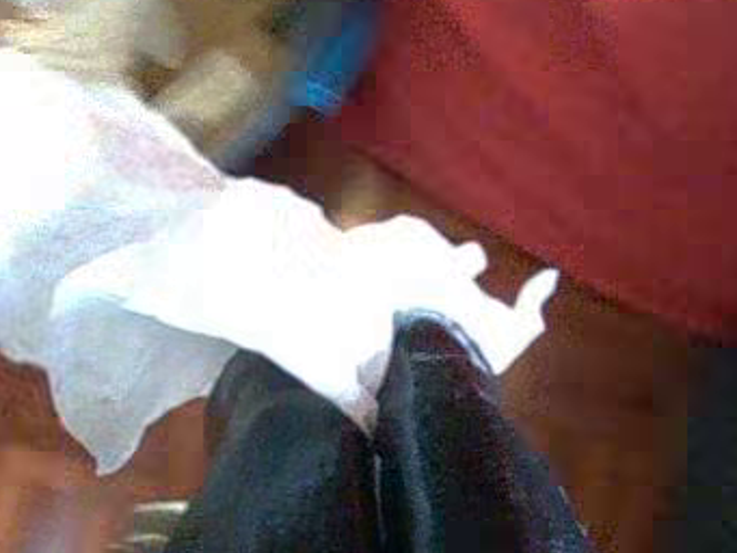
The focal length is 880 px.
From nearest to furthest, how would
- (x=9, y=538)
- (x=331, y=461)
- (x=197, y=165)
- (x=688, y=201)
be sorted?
1. (x=331, y=461)
2. (x=197, y=165)
3. (x=688, y=201)
4. (x=9, y=538)

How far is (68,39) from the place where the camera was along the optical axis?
0.474 m

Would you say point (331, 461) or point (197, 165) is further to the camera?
point (197, 165)

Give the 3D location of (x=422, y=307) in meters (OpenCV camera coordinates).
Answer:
(0.005, 0.003, 0.089)

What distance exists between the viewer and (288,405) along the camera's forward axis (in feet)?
0.221

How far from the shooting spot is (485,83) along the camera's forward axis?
0.405m

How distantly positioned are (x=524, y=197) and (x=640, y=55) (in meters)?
0.197

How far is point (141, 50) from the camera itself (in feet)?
1.562

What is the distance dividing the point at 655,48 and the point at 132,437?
254 mm

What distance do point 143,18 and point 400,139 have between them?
16.9 centimetres

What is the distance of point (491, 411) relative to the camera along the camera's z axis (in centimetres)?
6.9

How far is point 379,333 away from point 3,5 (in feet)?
1.532

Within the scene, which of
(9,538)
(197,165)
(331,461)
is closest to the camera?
(331,461)

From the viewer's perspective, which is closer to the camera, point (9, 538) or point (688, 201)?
point (688, 201)

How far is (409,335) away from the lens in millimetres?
78

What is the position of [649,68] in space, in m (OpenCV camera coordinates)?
(0.100, -0.074, 0.316)

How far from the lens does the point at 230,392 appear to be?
2.92 inches

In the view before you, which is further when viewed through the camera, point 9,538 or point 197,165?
point 9,538

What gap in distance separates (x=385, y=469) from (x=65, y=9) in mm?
467

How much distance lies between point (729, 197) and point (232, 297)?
0.349 meters

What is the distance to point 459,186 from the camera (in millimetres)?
555

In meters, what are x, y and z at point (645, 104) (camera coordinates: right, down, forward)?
(0.106, -0.066, 0.342)

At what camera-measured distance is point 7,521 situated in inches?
25.03
